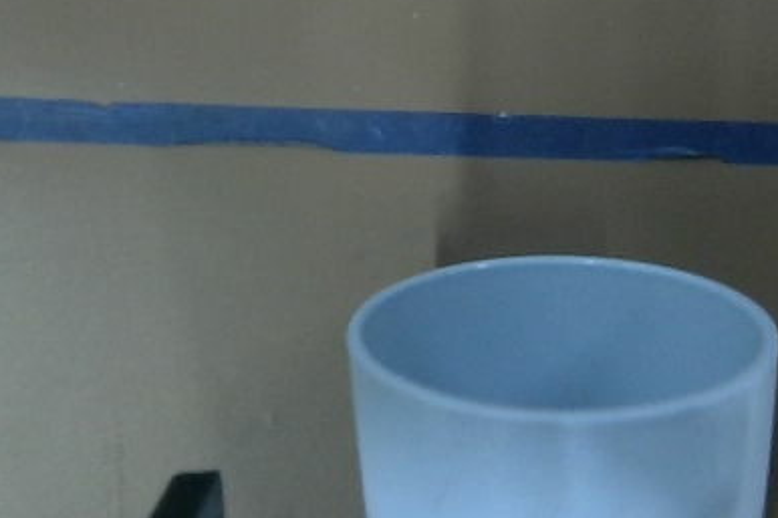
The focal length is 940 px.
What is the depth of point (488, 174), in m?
0.217
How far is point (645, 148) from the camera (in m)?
0.218
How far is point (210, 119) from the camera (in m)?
0.214
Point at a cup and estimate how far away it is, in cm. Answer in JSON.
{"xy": [525, 490], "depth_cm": 14.8}
